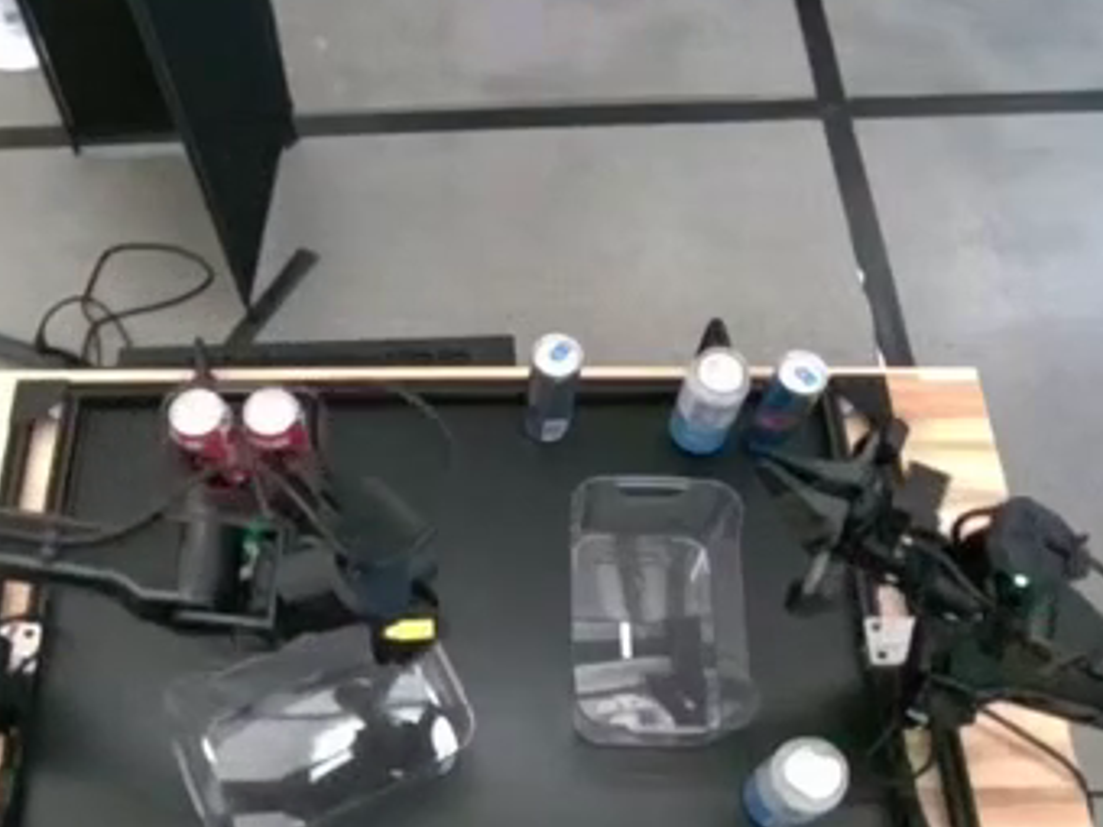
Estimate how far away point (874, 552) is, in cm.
80.7
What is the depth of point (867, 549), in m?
0.808
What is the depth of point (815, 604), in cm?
78.1
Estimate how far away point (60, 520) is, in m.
0.675
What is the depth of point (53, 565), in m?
0.662
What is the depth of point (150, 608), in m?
0.684
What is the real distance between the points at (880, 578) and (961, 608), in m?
0.062
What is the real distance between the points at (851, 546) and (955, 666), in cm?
18.5
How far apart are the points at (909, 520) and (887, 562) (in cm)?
7.1
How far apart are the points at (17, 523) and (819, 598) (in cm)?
56.8
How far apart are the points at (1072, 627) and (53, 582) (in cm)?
75.9
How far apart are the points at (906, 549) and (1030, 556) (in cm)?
8.0
